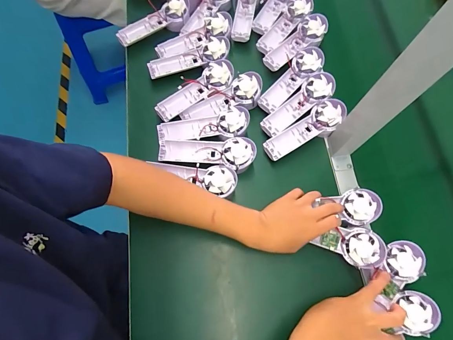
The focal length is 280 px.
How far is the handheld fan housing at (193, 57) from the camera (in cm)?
59.8
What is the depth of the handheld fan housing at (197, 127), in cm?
54.2
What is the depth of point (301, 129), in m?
0.541
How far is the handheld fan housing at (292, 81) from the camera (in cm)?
59.8
